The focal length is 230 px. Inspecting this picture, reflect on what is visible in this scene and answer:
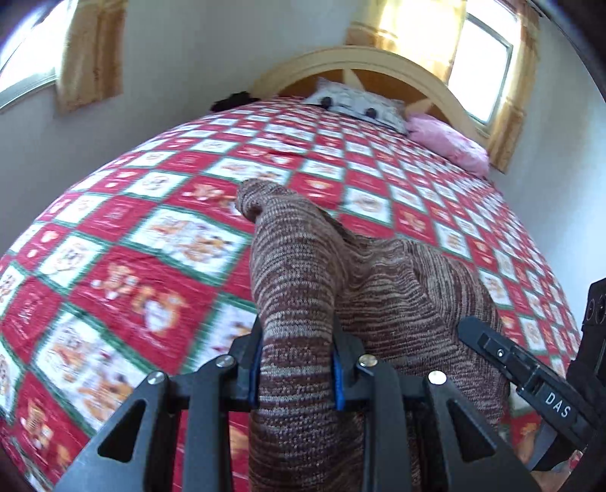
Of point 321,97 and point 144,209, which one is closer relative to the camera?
point 144,209

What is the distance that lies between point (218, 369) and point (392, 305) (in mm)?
140

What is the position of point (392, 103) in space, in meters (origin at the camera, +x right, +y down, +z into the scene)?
(0.605, -0.973, 1.129)

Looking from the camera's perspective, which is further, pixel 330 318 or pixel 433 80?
pixel 433 80

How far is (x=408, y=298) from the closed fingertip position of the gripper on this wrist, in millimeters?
100

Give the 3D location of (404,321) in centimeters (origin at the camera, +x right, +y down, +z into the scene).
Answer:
(8.1, 4.8, 15.7)

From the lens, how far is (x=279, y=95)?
137.3 centimetres

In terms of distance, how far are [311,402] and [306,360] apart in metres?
0.017

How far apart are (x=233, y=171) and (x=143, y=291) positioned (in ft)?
0.828

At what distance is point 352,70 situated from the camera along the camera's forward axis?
3.744ft

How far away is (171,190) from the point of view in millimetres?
288

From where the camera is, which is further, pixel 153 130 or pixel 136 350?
pixel 153 130

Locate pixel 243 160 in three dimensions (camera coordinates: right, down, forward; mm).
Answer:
(-98, -180, 392)

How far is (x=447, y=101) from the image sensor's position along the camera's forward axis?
106.3 centimetres

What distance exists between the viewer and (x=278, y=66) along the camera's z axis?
122.4 centimetres

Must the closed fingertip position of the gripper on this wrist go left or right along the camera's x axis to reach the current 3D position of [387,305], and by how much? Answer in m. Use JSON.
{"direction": "right", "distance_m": 0.071}

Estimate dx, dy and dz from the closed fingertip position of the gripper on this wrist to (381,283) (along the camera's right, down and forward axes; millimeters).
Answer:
(71, -14, 52)

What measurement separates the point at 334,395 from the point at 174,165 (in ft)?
1.345

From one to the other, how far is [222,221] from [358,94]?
53.27 inches

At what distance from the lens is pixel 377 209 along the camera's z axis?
14.20 inches

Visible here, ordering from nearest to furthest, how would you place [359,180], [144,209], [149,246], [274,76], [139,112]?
[149,246] < [144,209] < [359,180] < [139,112] < [274,76]

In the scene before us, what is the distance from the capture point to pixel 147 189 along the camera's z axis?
11.04 inches

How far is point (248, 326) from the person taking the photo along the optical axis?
0.584 ft

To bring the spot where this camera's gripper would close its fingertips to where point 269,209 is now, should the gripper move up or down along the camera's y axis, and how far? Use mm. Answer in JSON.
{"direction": "up", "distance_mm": 66}

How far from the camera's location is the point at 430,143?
1050 mm

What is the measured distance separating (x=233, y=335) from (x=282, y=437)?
0.113 m

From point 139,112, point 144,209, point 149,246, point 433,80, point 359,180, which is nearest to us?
point 149,246
